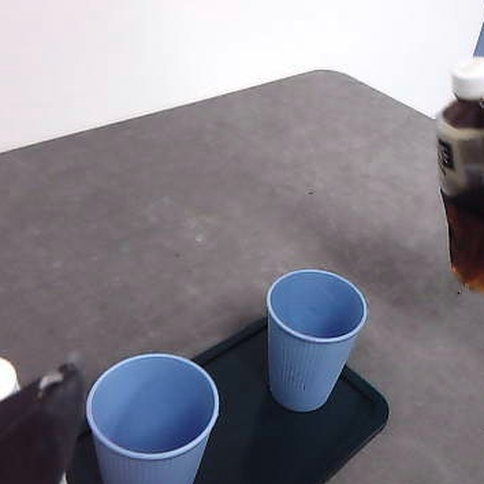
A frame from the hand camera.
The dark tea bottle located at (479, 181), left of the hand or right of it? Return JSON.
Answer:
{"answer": "right"}
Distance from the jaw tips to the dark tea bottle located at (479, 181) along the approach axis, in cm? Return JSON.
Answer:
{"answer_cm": 36.5}
